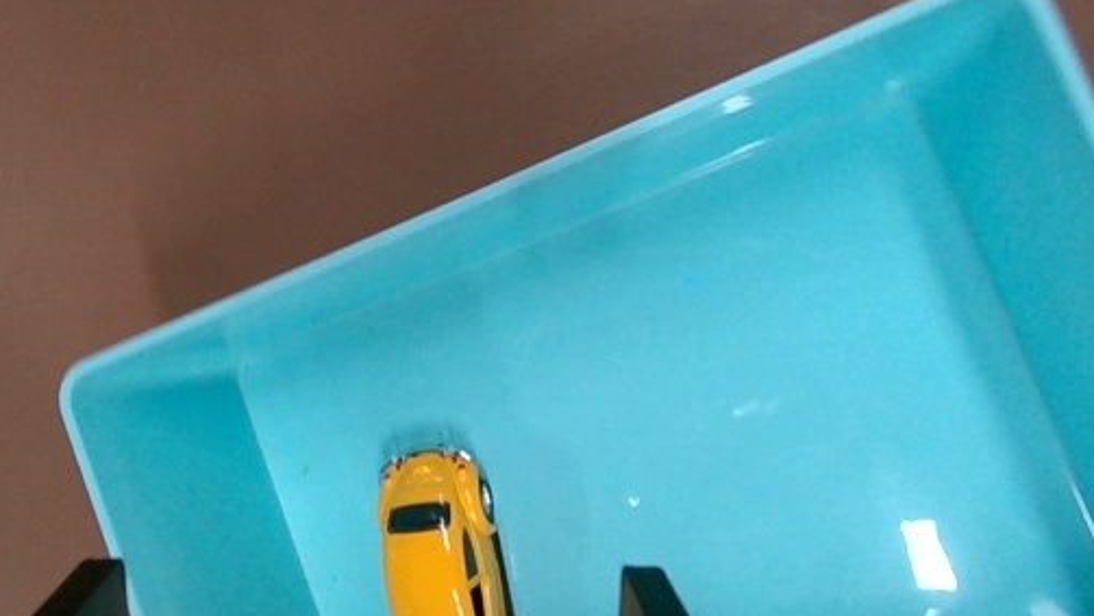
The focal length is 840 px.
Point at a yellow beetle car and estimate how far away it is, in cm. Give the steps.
Pixel: (442, 556)
Endpoints: (387, 595), (502, 571)
Apparent size = √((502 - 387)² + (595 - 571)²) = 117 px
Real size ≈ 4.6 cm
Distance from the camera = focal length × real size / apparent size = 840 × 4.6 / 117 = 33.0 cm
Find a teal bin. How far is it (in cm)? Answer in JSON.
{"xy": [781, 345], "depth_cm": 30.9}
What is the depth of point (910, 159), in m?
0.296
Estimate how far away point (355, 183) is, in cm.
36.3
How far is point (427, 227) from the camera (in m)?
0.256
